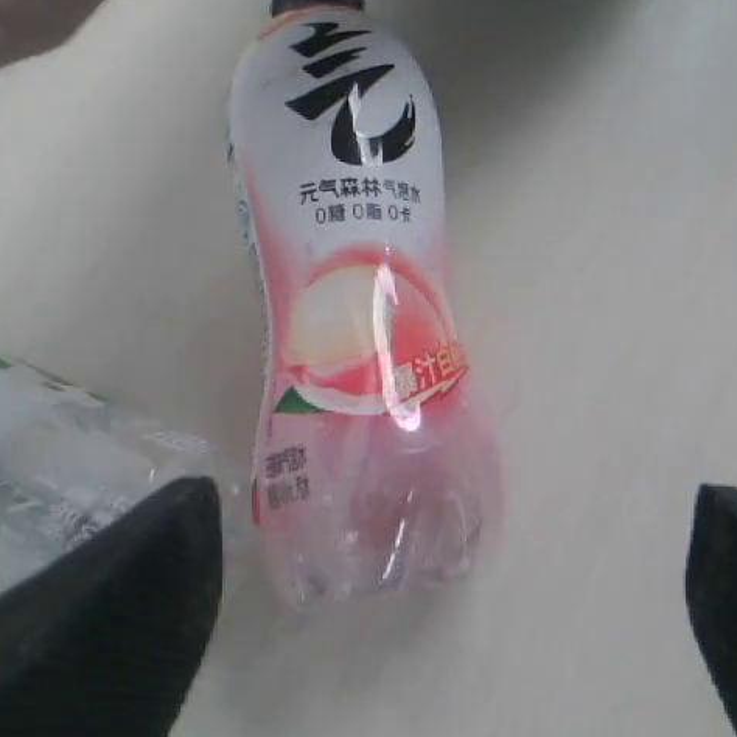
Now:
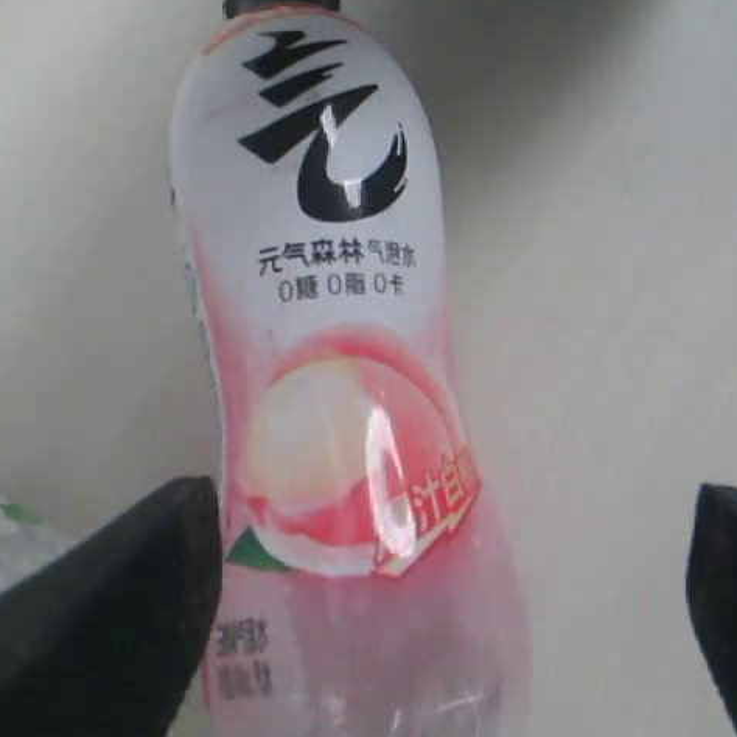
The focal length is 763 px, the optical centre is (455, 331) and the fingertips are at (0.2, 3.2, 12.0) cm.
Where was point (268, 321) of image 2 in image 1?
[306, 237]
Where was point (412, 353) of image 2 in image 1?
[418, 267]
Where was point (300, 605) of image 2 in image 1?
[330, 435]
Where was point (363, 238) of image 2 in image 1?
[380, 178]
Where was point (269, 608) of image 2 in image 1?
[307, 438]
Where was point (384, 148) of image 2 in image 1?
[398, 112]
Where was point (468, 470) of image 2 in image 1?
[458, 355]
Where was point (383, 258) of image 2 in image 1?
[395, 194]
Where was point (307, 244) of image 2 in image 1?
[337, 181]
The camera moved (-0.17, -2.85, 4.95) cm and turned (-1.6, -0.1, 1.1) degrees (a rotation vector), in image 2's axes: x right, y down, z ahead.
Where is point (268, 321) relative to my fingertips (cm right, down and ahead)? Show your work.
Match in image 1: (306, 237)
Lens distortion: small
Corrected for the turn = (306, 237) rotated by (1.6, 0.1, -1.1) degrees = (305, 218)
Disparity in y = 218 − 321 = -103 px
Pixels from centre = 218 − 331 = -113 px
Depth = (focal length × move down − pixels from centre × move ahead) ÷ disparity = (763 × (-2.85) − (-113) × 4.95) ÷ (-103) = (-2174.55 − (-559.35)) ÷ (-103) = -1615.2 ÷ (-103) = 15.7 cm
Right of the camera = (x − centre x) × depth ÷ focal length = (268 − 455) × 15.7 ÷ 763 = -3.8 cm
Down from the camera = (y − centre y) × depth ÷ focal length = (321 − 331) × 15.7 ÷ 763 = -0.2 cm
Offset = (right, down, depth) − fingertips = (-3.8, -0.2, 15.7) − (0.2, 3.2, 12.0) = (-4.0, -3.4, 3.7) cm
Would closing now pinch that exact spot? no
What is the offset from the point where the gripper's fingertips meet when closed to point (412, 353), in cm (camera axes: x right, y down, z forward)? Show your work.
Match in image 1: (418, 267)
Lens distortion: small
Corrected for the turn = (418, 267) rotated by (1.6, 0.1, -1.1) degrees = (418, 246)
Disparity in y = 246 − 353 = -107 px
Pixels from centre = 246 − 331 = -85 px
Depth = (focal length × move down − pixels from centre × move ahead) ÷ disparity = (763 × (-2.85) − (-85) × 4.95) ÷ (-107) = (-2174.55 − (-420.75)) ÷ (-107) = -1753.8 ÷ (-107) = 16.4 cm
Right of the camera = (x − centre x) × depth ÷ focal length = (412 − 455) × 16.4 ÷ 763 = -0.9 cm
Down from the camera = (y − centre y) × depth ÷ focal length = (353 − 331) × 16.4 ÷ 763 = 0.5 cm
Offset = (right, down, depth) − fingertips = (-0.9, 0.5, 16.4) − (0.2, 3.2, 12.0) = (-1.1, -2.7, 4.4) cm
Would closing now pinch that exact spot? no
